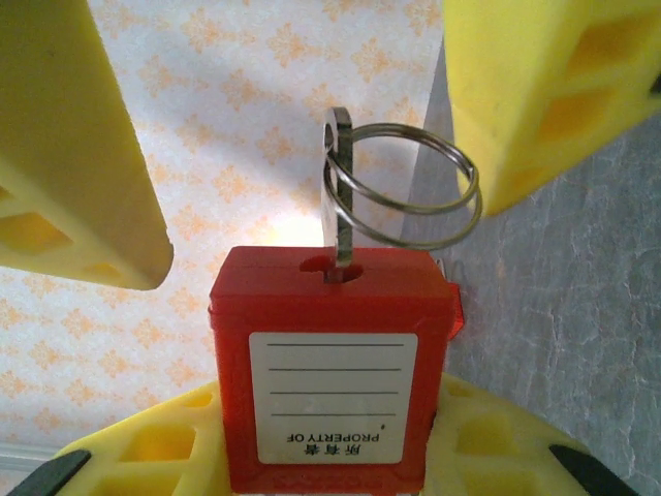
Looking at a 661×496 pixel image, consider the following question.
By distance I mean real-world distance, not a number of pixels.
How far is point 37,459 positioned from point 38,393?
0.417 ft

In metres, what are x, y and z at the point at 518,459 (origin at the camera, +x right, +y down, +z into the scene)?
(0.028, 0.031, 0.058)

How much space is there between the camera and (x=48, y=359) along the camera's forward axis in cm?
73.1

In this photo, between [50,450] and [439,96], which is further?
[50,450]

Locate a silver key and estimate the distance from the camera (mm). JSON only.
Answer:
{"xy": [338, 186], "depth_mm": 66}

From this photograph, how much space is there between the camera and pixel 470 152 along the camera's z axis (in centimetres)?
7.9

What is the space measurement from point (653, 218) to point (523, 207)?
114 millimetres

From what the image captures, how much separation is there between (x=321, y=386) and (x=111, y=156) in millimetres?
49

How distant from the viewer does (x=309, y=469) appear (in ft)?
0.235

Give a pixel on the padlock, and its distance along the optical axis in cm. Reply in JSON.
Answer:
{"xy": [331, 362], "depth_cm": 6.4}

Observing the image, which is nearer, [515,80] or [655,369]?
[515,80]

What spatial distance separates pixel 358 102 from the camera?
606mm

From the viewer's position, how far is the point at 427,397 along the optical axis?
67 millimetres

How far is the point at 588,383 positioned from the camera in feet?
0.686

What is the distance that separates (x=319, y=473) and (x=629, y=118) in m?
0.077

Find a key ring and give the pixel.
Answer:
(413, 191)

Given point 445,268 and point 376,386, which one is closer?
point 376,386

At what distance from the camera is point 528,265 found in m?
0.280

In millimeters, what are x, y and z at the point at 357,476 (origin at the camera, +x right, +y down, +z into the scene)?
(6, 41, 72)

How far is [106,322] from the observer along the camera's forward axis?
2.337ft
